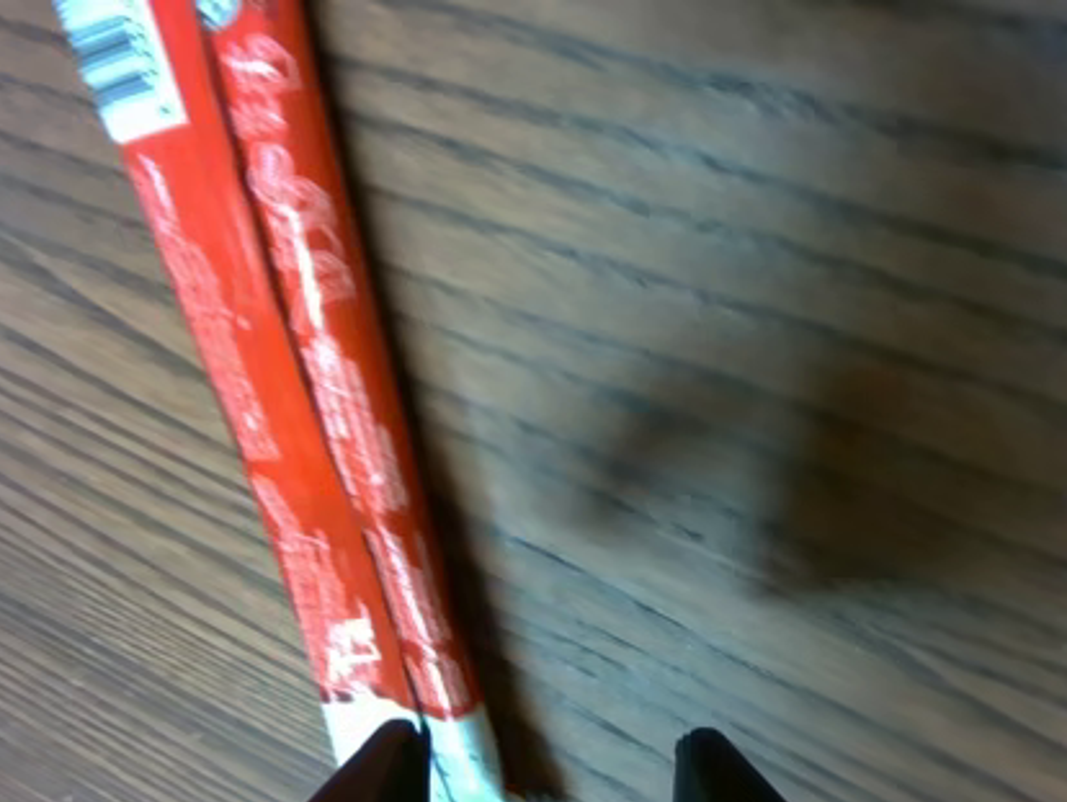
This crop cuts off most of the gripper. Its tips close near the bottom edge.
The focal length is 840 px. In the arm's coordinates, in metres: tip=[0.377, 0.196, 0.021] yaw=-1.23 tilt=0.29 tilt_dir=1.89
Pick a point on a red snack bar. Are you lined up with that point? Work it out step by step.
Red snack bar: pixel (238, 181)
Spot straight below the gripper: (614, 630)
Error right in the image ≈ -0.046 m
Error up in the image ≈ 0.060 m
Image right, in the arm's axes = (cos(yaw), sin(yaw)) = (cos(-1.23), sin(-1.23)) = (0.334, -0.942)
Image up, in the arm's axes = (-sin(yaw), cos(yaw)) = (0.942, 0.334)
Move = error right × image right + error up × image up = -0.046 × (0.334, -0.942) + 0.060 × (0.942, 0.334) = (0.041, 0.063) m
Goal = tip + move = (0.377, 0.196) + (0.041, 0.063) = (0.418, 0.259) m
Distance to move = √(0.041² + 0.063²) = 0.075 m
Lined up (within 0.02 m)? 0.075 ≥ 0.02, so no
